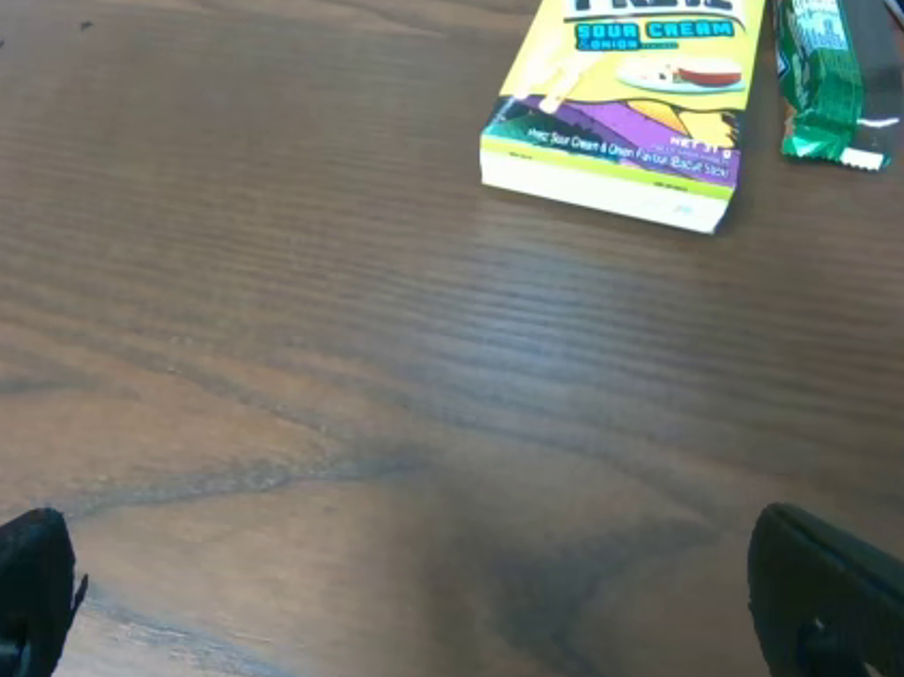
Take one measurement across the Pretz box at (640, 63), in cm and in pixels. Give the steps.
True size: about 7.6 cm
Edge pixels: (524, 44), (752, 83)
Size in the image = sqrt((752 - 524)^2 + (83 - 44)^2) = 231 px
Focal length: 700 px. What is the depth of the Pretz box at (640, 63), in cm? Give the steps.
Distance = focal length * true size / size in the image = 700 * 7.6 / 231 = 23.0 cm
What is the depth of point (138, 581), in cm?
18.2
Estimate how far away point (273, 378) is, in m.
0.210
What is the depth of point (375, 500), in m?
0.189
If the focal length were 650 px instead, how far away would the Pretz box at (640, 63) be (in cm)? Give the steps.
Distance = focal length * true size / size in the image = 650 * 7.6 / 231 = 21.4 cm
